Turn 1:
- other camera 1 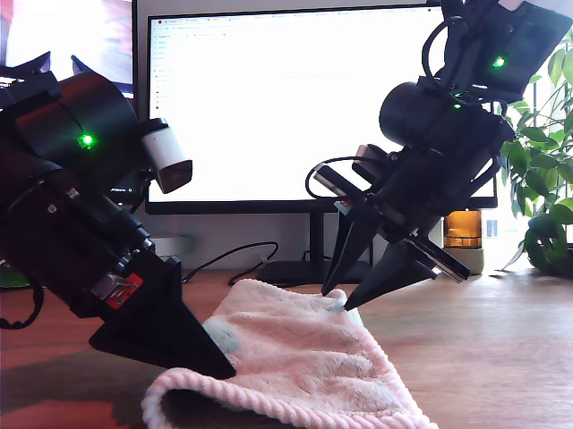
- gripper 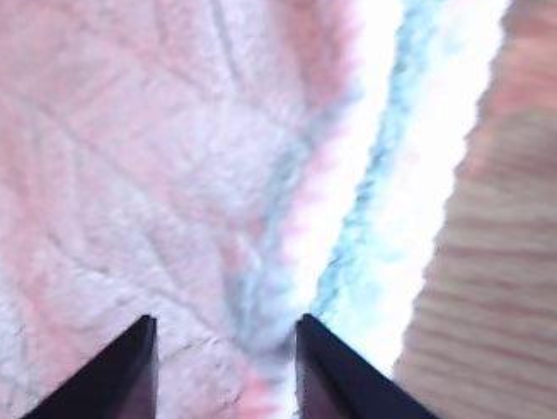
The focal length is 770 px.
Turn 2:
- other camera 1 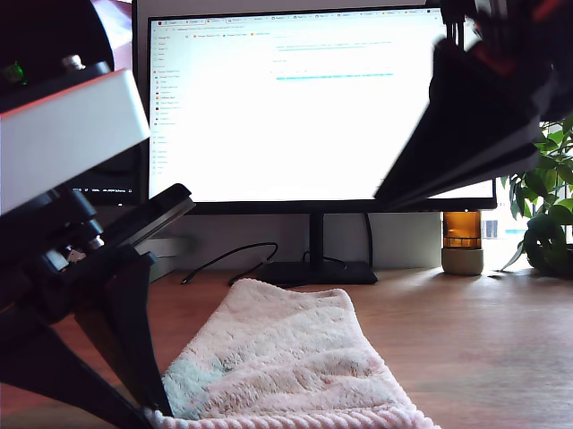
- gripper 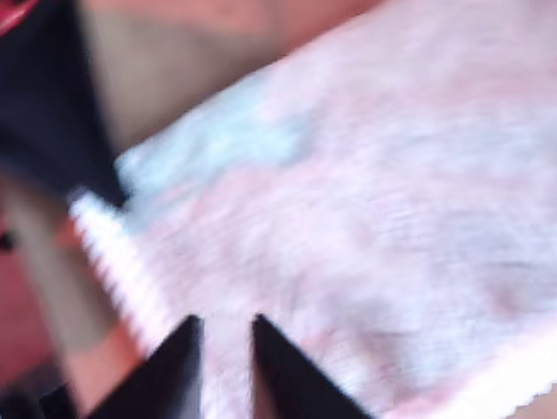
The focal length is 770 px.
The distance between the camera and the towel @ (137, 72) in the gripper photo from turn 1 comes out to 6.3 inches.
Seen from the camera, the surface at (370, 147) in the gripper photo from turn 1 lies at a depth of 5.3 inches.
